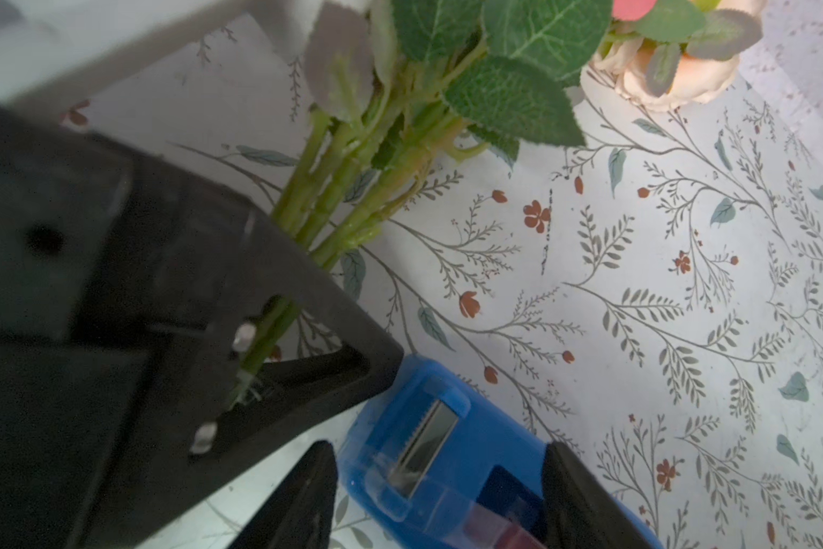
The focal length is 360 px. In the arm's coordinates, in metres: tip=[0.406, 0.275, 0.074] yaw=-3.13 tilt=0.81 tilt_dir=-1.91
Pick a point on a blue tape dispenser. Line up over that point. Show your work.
Blue tape dispenser: at (442, 465)
Where the gripper would land: (424, 452)
Gap right in the picture ≈ 0.008 m
Gap up in the picture ≈ -0.005 m
Picture right, in the arm's axes = (cos(yaw), sin(yaw)) = (cos(-3.13), sin(-3.13)) = (-1.000, -0.012)
Picture up, in the arm's axes = (-sin(yaw), cos(yaw)) = (0.012, -1.000)
Move = gap right × picture right + gap up × picture up = 0.008 × (-1.000, -0.012) + (-0.005) × (0.012, -1.000) = (-0.008, 0.005) m
Goal = tip + move = (0.406, 0.275) + (-0.008, 0.005) = (0.398, 0.280) m
Distance to move = √((-0.008)² + 0.005²) = 0.009 m
Lined up before moving (within 0.02 m)? 0.009 < 0.02, so yes
